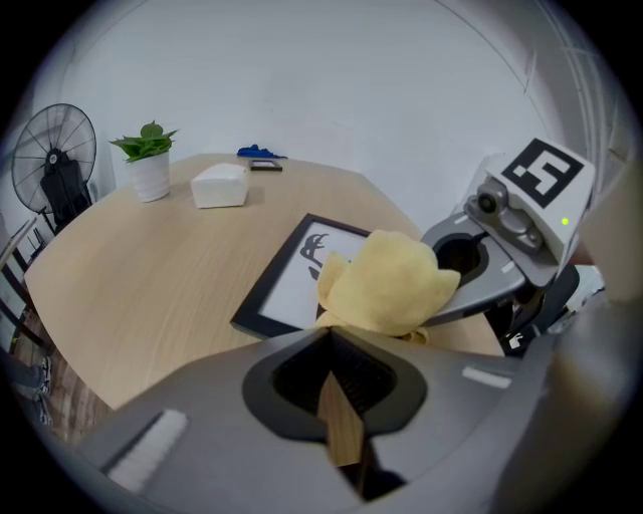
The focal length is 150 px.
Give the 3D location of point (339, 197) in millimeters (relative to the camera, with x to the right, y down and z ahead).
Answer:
(43, -162, 398)

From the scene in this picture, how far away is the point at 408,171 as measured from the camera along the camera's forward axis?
81.3 cm

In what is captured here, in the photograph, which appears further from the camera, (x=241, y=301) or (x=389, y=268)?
(x=241, y=301)

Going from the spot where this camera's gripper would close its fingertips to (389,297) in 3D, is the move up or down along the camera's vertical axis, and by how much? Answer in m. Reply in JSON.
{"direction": "up", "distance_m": 0.026}

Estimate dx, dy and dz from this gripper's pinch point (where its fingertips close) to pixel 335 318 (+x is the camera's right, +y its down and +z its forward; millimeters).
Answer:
(1, -3, 5)

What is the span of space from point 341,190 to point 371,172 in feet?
1.732

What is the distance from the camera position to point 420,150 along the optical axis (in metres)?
0.720

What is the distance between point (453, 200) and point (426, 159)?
1.483ft

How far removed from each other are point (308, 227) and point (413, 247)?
159 millimetres

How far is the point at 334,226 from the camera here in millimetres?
245

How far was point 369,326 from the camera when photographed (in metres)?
0.111

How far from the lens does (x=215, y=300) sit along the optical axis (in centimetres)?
12.1

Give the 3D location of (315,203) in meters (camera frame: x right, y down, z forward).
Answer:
(-0.016, -0.119, 0.331)

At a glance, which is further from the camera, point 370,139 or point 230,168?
point 370,139

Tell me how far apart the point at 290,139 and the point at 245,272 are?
0.847 metres

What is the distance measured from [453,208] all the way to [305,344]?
1.475m

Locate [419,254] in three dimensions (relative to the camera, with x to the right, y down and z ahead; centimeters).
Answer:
(6.6, -0.1, 9.4)

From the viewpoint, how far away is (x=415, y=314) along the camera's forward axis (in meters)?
0.091

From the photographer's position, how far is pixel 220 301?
0.122 m

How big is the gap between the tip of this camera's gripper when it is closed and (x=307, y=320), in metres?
0.024

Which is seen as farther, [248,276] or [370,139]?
[370,139]

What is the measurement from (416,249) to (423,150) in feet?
3.457

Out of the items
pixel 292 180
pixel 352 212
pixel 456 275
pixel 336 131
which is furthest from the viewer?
pixel 336 131

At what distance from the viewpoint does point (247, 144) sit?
68.0cm

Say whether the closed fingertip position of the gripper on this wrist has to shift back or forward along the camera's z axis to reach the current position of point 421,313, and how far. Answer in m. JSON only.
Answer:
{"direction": "back", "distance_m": 0.019}

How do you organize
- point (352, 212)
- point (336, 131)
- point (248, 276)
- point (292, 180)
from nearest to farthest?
point (248, 276), point (352, 212), point (292, 180), point (336, 131)

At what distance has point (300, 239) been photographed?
0.201 meters
